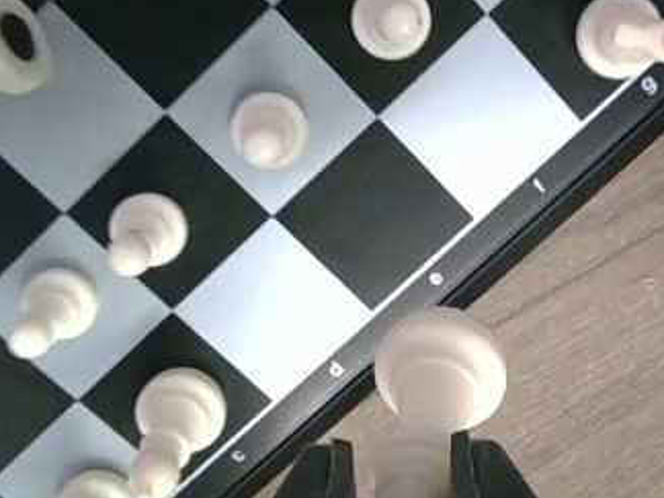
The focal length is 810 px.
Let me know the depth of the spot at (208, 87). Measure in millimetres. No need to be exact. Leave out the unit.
169

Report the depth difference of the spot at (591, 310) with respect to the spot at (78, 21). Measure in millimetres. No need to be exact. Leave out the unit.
37

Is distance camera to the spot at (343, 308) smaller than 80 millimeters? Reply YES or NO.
NO

